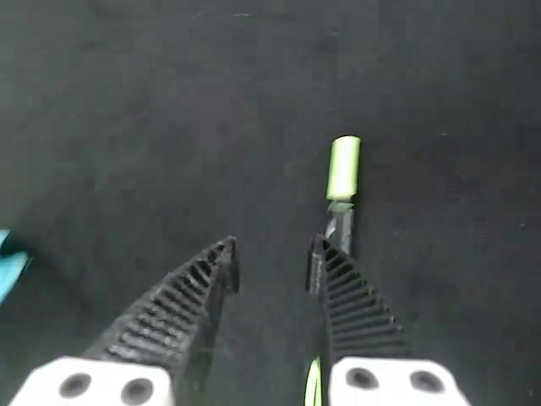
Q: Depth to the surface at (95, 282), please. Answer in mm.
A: 200 mm
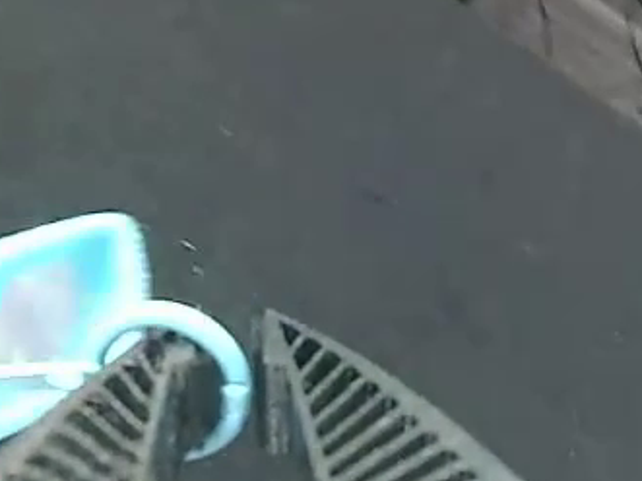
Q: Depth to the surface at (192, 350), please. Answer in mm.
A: 127 mm
